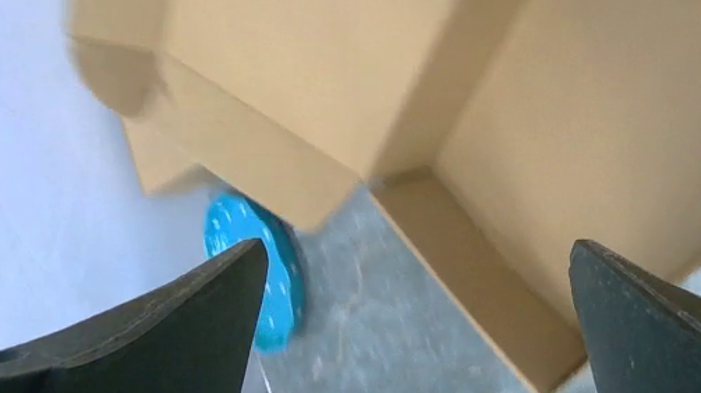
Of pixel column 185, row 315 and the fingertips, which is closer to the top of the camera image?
the fingertips
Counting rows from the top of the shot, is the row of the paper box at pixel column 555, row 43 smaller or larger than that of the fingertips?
smaller
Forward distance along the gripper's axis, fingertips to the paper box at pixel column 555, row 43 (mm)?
202 mm
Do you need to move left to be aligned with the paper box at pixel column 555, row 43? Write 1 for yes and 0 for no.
0
